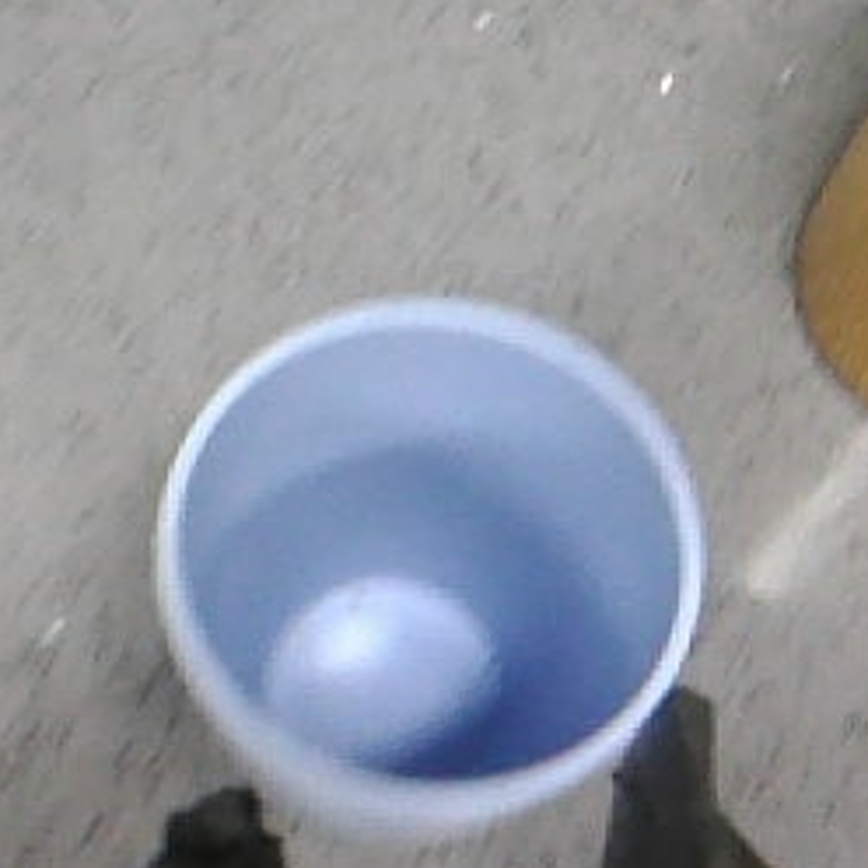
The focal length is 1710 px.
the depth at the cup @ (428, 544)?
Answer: 33.0 cm
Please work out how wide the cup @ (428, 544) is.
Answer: 7.8 cm
